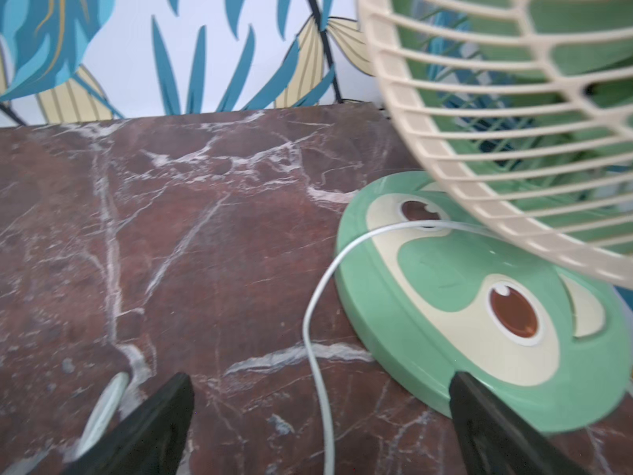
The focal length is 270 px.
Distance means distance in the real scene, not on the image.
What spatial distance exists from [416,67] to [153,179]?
0.272 m

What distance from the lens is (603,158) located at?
3.11 inches

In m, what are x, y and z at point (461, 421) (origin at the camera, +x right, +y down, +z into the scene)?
(0.049, 0.058, 0.089)

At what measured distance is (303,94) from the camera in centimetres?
42.3

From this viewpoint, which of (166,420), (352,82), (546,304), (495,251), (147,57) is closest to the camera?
(166,420)

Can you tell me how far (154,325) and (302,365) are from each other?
10.5cm

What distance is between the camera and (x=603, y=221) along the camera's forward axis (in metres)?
0.087

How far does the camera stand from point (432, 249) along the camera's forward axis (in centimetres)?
20.1

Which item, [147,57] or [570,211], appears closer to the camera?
[570,211]

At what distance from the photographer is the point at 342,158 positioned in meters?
0.322

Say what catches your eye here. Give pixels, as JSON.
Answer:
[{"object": "larger green-and-cream desk fan", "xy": [524, 123]}]

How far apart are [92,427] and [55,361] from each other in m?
0.050

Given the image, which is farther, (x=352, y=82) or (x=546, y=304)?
(x=352, y=82)

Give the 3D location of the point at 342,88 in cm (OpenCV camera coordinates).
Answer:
(4.4, -22.9, 43.5)

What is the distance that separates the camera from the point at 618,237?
8.7cm

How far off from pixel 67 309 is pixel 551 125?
0.279 m

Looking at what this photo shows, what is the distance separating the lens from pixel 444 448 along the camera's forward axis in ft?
0.498

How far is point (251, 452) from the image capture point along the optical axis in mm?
146
